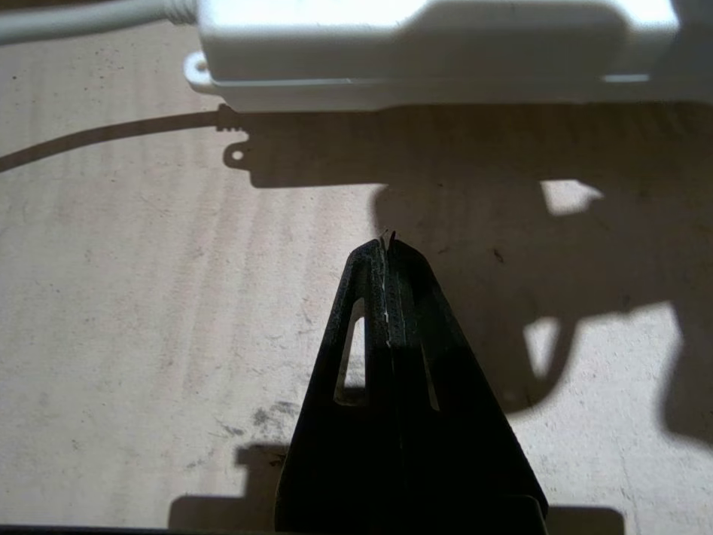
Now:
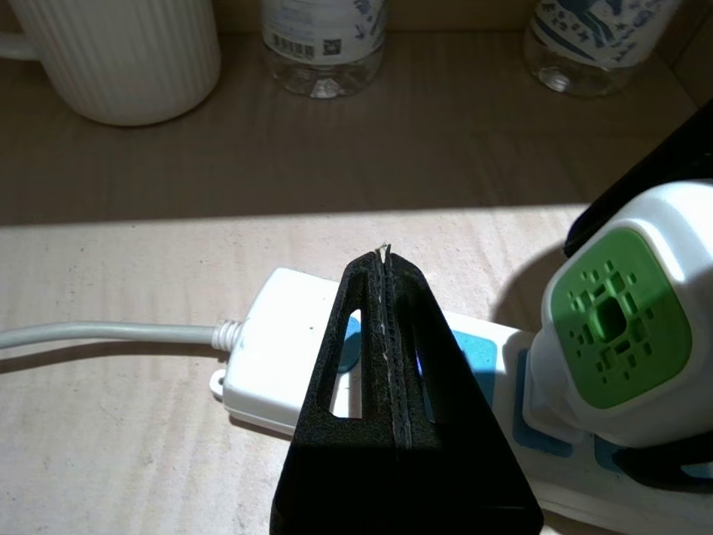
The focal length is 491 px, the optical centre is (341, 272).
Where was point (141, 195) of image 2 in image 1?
out of view
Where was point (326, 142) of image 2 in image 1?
out of view
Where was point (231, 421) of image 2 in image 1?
[291, 211]
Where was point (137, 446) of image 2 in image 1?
[185, 238]
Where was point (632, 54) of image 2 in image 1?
out of view
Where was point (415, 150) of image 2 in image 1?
out of view
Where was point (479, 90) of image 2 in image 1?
out of view
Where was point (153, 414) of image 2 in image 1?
[201, 204]
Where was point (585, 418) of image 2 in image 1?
on the gripper
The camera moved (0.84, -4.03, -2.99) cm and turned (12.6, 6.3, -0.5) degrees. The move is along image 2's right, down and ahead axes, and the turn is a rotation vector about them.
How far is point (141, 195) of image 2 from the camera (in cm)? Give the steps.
Same point in image 1: out of view, so can't triangulate
Depth by eye ≈ 23.5 cm
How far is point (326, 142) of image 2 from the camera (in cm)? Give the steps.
Same point in image 1: out of view, so can't triangulate
Depth by eye ≈ 26.2 cm
